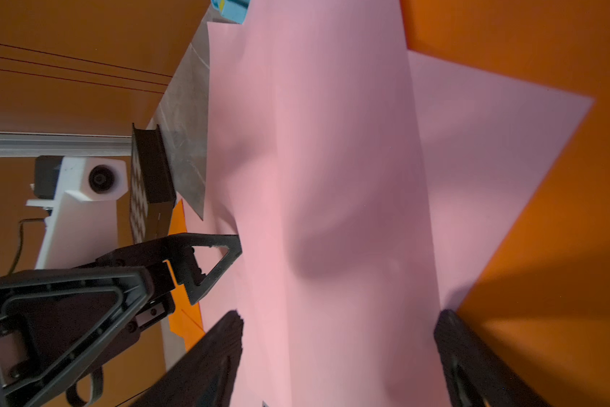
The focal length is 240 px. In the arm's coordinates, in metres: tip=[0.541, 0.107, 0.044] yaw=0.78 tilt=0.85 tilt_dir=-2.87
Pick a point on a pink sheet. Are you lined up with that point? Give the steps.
Pink sheet: at (300, 183)
Spot straight below the gripper: (389, 291)
Error right in the image ≈ -0.063 m
Error up in the image ≈ 0.046 m
Image right, in the arm's axes = (cos(yaw), sin(yaw)) = (cos(0.78), sin(0.78)) = (0.711, 0.703)
Image up, in the arm's axes = (-sin(yaw), cos(yaw)) = (-0.703, 0.711)
Move = error right * image right + error up * image up = -0.063 * (0.711, 0.703) + 0.046 * (-0.703, 0.711) = (-0.077, -0.012) m
Target = tip + move = (0.541, 0.107) + (-0.077, -0.012) = (0.464, 0.095) m
Length of the move = sqrt((-0.077)^2 + (-0.012)^2) = 0.078 m
Lined up (within 0.02 m)? 0.078 >= 0.02, so no
